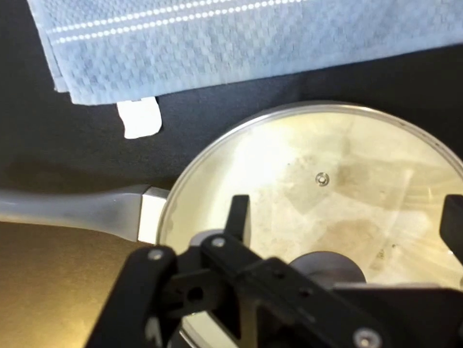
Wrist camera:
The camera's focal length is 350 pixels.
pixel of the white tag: (x=141, y=117)
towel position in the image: (x=284, y=49)
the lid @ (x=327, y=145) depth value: 0.33 metres
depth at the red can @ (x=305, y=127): not found
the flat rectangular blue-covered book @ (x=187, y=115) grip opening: flat rectangular blue-covered book not found
